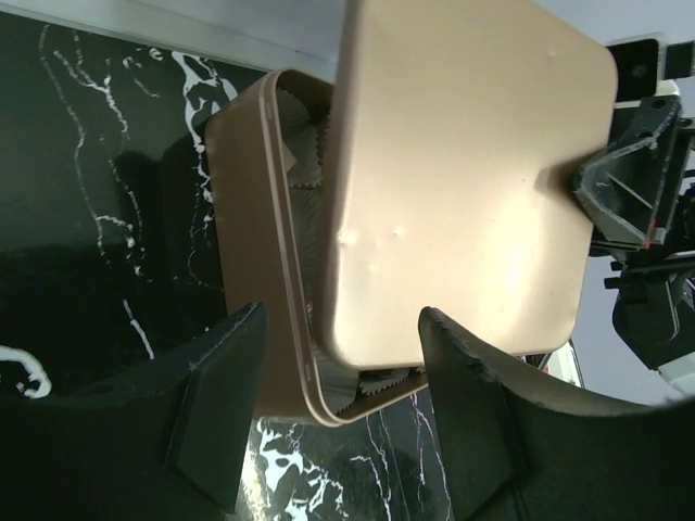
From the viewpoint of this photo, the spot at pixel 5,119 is 170 mm away.
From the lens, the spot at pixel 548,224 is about 227 mm away.
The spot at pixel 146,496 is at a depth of 68 mm.
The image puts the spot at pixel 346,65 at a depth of 159 mm.
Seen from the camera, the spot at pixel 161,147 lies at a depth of 219 mm.
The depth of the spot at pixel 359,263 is 167 mm.
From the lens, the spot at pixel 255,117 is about 206 mm away.
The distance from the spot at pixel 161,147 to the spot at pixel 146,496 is 192 mm.
